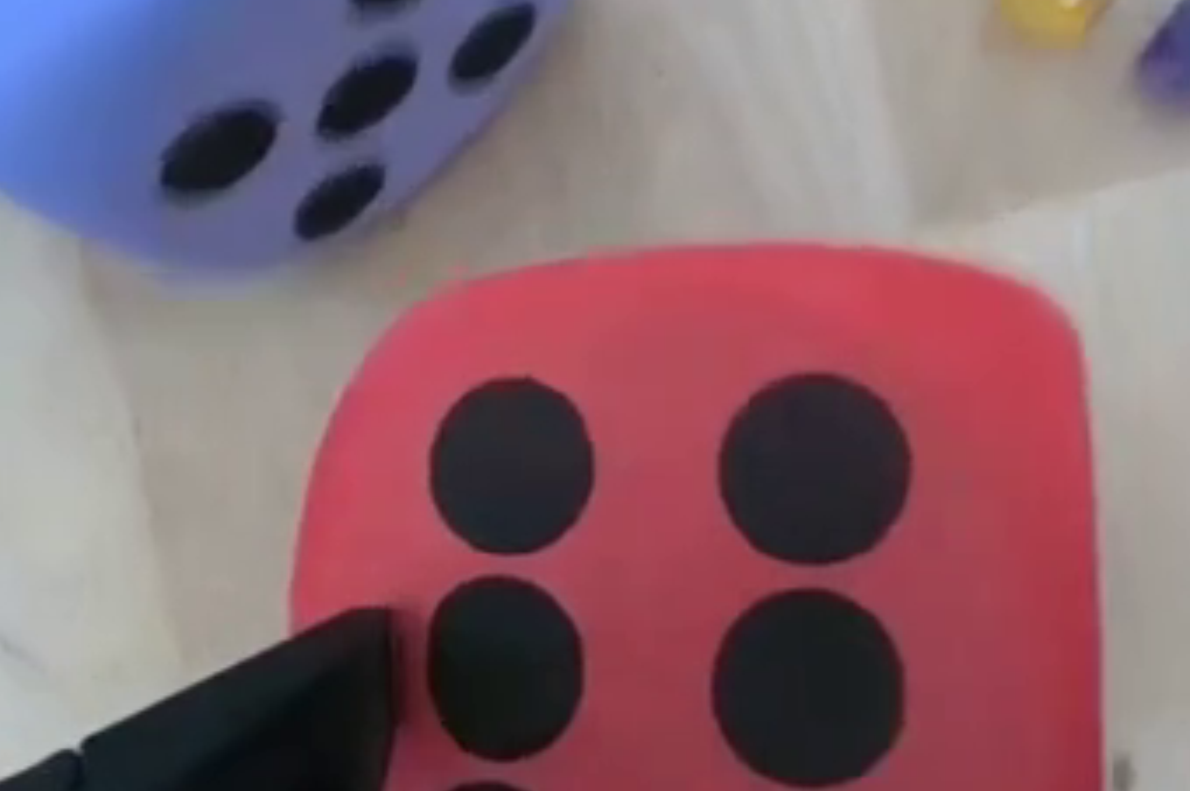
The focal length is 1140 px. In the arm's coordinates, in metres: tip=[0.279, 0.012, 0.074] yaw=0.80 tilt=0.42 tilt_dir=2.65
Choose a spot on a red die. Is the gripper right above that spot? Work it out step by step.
Red die: pixel (712, 666)
Going straight down, the gripper lands at: (808, 656)
Error right in the picture ≈ -0.009 m
Error up in the picture ≈ -0.001 m
Picture right, in the arm's axes = (cos(yaw), sin(yaw)) = (cos(0.80), sin(0.80)) = (0.697, 0.717)
Picture up, in the arm's axes = (-sin(yaw), cos(yaw)) = (-0.717, 0.697)
Move = error right · picture right + error up · picture up = -0.009 · (0.697, 0.717) + (-0.001) · (-0.717, 0.697) = (-0.006, -0.007) m
Goal = tip + move = (0.279, 0.012) + (-0.006, -0.007) = (0.273, 0.005) m
Distance to move = √((-0.006)² + (-0.007)²) = 0.009 m
Lined up (within 0.02 m)? 0.009 < 0.02, so yes
